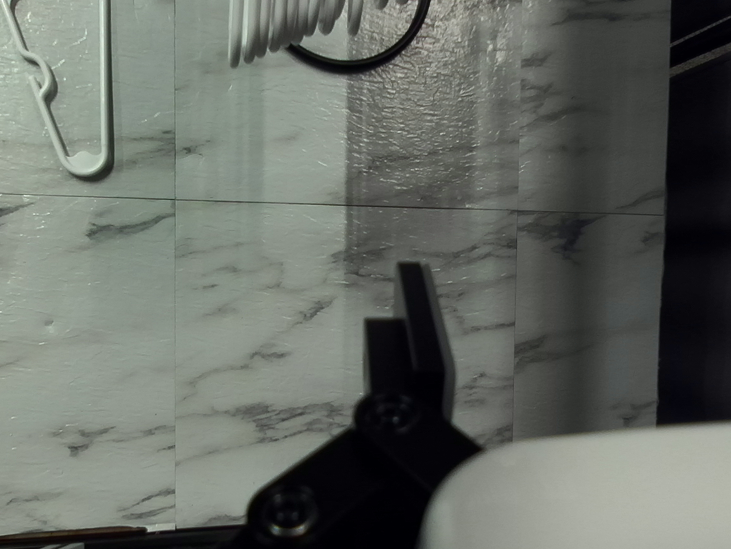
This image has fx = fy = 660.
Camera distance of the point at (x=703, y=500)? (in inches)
2.7 in
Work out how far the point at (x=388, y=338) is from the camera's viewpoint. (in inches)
5.1 in
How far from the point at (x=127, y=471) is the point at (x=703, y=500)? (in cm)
54.4 cm
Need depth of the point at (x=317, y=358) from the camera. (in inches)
22.8 in
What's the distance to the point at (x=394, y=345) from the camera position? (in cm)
12.6 cm
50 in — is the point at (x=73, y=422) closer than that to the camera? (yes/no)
Yes
